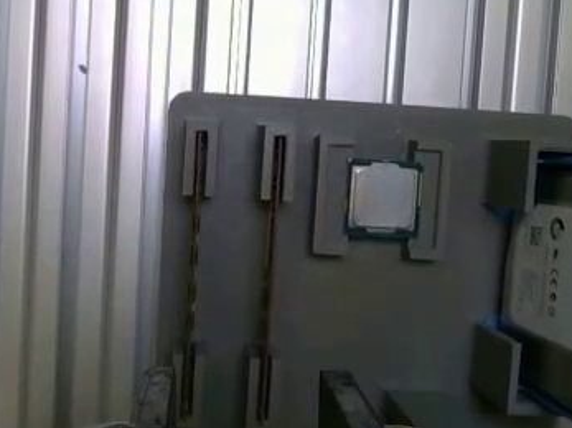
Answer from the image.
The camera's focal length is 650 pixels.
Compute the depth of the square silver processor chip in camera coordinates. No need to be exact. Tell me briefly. 309 mm from the camera.
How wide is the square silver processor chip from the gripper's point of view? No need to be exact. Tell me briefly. Around 34 mm across.
